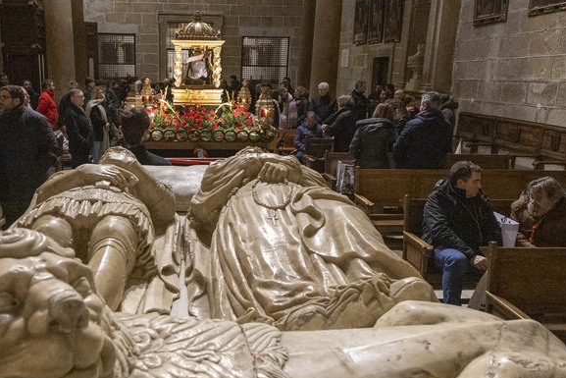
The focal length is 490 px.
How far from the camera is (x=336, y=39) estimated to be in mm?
9155

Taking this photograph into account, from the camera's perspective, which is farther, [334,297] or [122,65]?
[122,65]

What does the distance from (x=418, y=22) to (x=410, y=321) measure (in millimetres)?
9683

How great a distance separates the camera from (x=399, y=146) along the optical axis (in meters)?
5.06

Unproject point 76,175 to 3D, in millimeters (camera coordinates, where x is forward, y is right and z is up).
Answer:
(2286, -1031, 69)

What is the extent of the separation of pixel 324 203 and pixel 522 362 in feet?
4.19

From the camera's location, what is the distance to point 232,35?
15.1 metres

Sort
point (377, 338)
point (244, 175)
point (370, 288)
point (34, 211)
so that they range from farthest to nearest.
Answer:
point (244, 175), point (34, 211), point (370, 288), point (377, 338)

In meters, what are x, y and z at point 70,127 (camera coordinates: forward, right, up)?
(4.68, -2.18, 0.63)

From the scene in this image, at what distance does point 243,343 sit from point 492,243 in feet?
6.57

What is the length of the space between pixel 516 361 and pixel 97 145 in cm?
512

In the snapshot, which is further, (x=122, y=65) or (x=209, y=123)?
(x=122, y=65)

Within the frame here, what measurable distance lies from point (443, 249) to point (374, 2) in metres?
9.82

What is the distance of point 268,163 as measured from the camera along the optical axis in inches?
97.6

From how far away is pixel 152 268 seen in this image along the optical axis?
216cm

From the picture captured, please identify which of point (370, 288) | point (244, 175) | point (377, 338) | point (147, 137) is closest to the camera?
point (377, 338)

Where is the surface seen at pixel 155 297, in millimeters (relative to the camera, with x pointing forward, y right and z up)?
(1959, -535, -443)

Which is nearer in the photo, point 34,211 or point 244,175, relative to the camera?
point 34,211

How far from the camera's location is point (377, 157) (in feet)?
17.5

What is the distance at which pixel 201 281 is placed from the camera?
82.5 inches

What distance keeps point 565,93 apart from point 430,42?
9.93 feet

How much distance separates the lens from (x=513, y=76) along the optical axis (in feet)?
24.8

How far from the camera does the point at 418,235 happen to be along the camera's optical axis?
3887 millimetres
